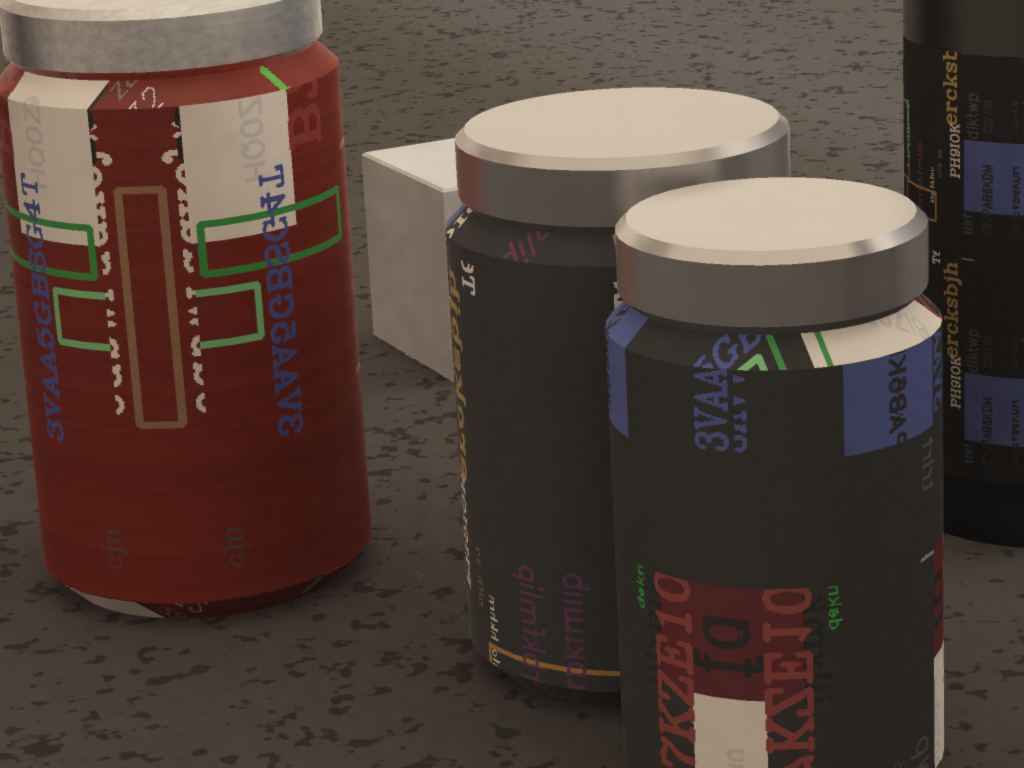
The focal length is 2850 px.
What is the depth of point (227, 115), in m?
0.595
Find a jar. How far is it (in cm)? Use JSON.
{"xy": [777, 478], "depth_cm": 49.3}
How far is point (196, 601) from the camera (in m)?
0.625
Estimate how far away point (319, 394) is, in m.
0.626
